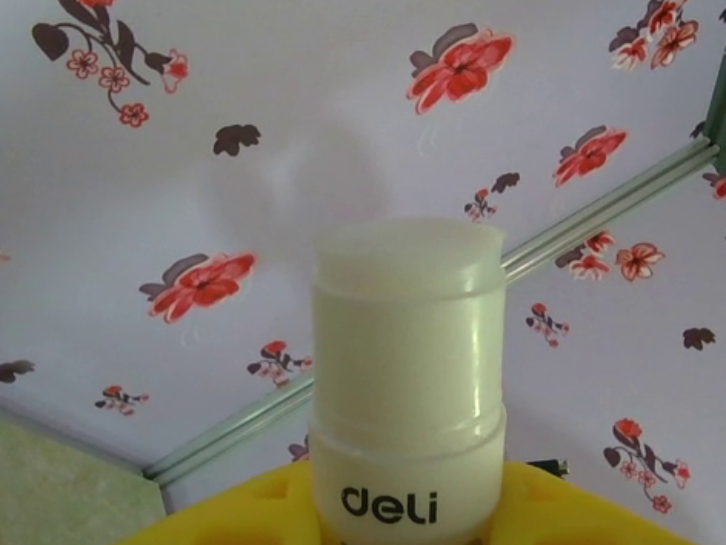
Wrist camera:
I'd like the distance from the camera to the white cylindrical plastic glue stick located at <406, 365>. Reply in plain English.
That's 6.5 cm.
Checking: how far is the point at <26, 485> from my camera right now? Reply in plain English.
It's about 56.8 cm away.
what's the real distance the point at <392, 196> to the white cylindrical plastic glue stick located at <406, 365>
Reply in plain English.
About 62.3 cm.
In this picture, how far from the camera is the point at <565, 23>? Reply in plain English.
61.1 cm from the camera.
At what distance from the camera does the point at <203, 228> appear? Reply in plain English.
58.9 cm or so.
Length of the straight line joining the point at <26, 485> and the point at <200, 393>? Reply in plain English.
They're about 23.9 cm apart.
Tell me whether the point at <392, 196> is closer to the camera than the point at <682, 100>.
yes
